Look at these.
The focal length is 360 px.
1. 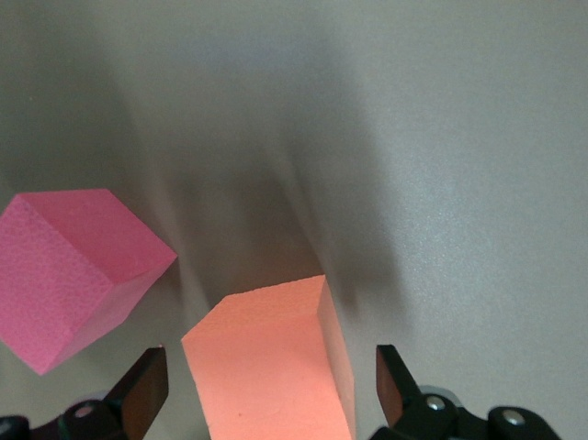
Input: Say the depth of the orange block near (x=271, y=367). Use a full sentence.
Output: The camera sees the orange block near (x=271, y=367) at a depth of 130 mm.
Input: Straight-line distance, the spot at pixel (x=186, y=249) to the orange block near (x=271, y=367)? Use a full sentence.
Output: The orange block near (x=271, y=367) lies at a distance from the spot at pixel (x=186, y=249) of about 99 mm.
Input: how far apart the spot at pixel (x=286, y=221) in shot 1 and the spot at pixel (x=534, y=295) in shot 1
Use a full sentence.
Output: As the crow flies, the spot at pixel (x=286, y=221) in shot 1 to the spot at pixel (x=534, y=295) in shot 1 is 132 mm.
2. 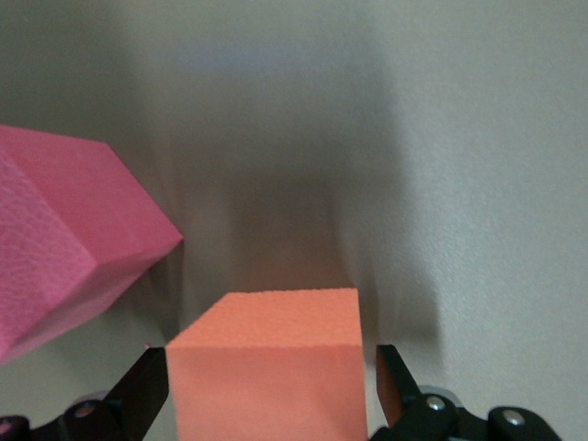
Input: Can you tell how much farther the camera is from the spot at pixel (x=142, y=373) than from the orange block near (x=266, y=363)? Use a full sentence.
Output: The depth offset of the spot at pixel (x=142, y=373) relative to the orange block near (x=266, y=363) is 25 mm.
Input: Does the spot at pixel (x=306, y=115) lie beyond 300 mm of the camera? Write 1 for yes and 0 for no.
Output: 0
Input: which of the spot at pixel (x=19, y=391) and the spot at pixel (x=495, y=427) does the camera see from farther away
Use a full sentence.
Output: Comparing the spot at pixel (x=19, y=391) with the spot at pixel (x=495, y=427), the object at greater depth is the spot at pixel (x=19, y=391).
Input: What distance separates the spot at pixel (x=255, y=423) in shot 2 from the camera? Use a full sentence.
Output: The range from the camera to the spot at pixel (x=255, y=423) in shot 2 is 103 mm.
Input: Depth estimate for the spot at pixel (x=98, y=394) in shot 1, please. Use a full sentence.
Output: Relative to the camera, the spot at pixel (x=98, y=394) in shot 1 sits at a depth of 220 mm.
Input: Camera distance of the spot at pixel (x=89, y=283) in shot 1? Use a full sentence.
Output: Looking through the camera, the spot at pixel (x=89, y=283) in shot 1 is about 149 mm away.
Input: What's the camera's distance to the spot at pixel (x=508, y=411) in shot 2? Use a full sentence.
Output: The spot at pixel (x=508, y=411) in shot 2 sits 98 mm from the camera.
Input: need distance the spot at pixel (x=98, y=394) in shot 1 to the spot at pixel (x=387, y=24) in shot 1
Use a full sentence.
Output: The real-world distance between the spot at pixel (x=98, y=394) in shot 1 and the spot at pixel (x=387, y=24) in shot 1 is approximately 270 mm.
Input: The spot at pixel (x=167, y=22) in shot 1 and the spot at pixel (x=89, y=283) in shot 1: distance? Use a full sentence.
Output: Taking depth into account, the spot at pixel (x=167, y=22) in shot 1 and the spot at pixel (x=89, y=283) in shot 1 are 140 mm apart.
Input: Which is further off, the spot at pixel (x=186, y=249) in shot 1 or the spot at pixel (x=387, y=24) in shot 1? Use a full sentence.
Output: Of the spot at pixel (x=186, y=249) in shot 1 and the spot at pixel (x=387, y=24) in shot 1, the camera is farther from the spot at pixel (x=186, y=249) in shot 1.
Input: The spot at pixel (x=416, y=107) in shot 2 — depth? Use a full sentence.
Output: The scene depth at the spot at pixel (x=416, y=107) in shot 2 is 142 mm.
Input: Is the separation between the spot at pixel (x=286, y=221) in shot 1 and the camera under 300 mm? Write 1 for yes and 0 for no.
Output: 1
